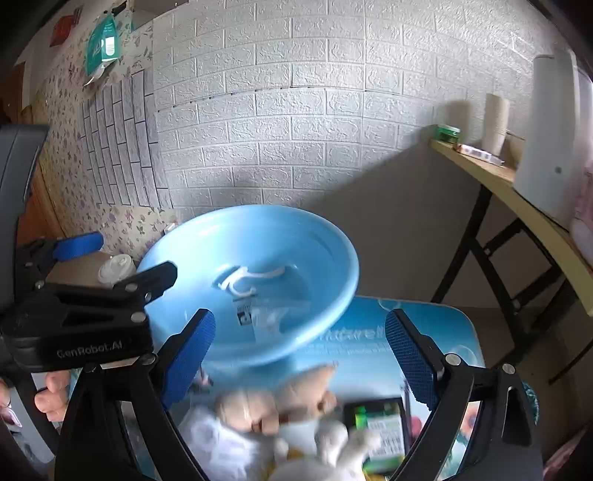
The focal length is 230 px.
Q: What's the z-distance of the wooden shelf at pixel (482, 167) from the camera? I need it in centimetres. If something is missing from the image, reply 'not visible'.
A: 26.8 cm.
Q: Given 53 cm, is the blue printed tabletop at pixel (450, 328) nearer the camera than that? Answer yes or no. If something is missing from the image, reply 'not visible'.
A: Yes.
